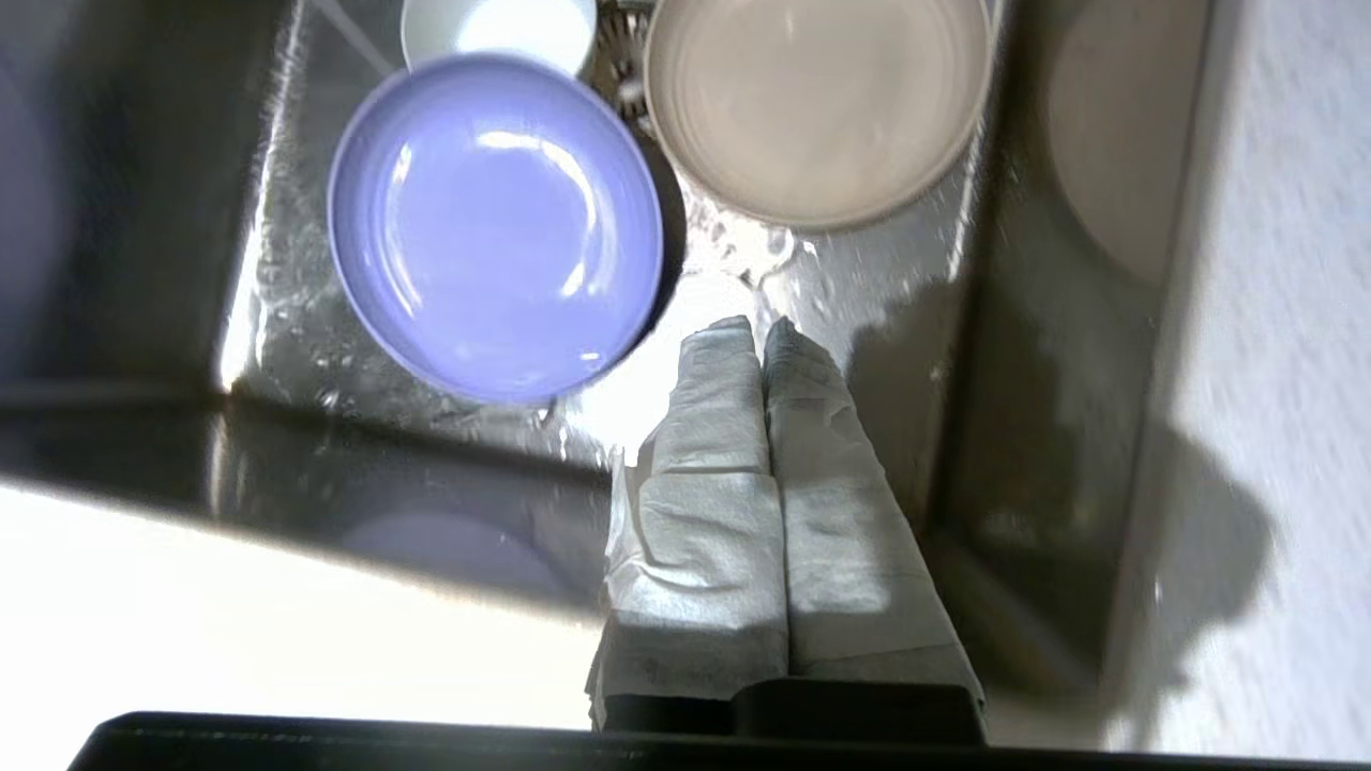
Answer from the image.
The distance from the camera to the lavender plate at (495,226) is forty centimetres.
The distance from the camera to the beige plate at (814,106) is forty-two centimetres.
For the lavender plate at (495,226), the width is nineteen centimetres.
